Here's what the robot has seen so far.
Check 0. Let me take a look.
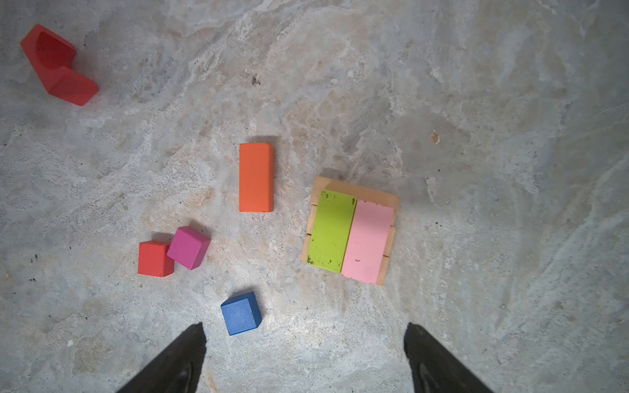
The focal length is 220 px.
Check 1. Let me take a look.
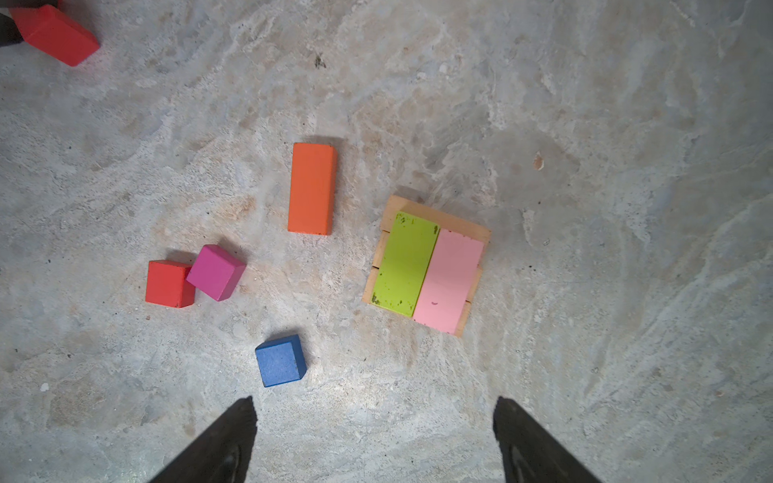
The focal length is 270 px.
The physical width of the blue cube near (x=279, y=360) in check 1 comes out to 34 mm.
